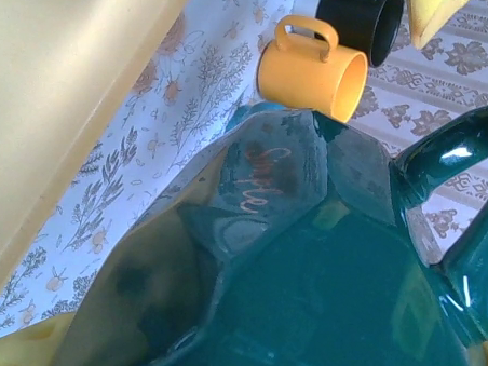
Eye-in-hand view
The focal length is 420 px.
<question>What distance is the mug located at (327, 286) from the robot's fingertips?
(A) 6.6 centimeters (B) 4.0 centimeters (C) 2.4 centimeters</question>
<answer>B</answer>
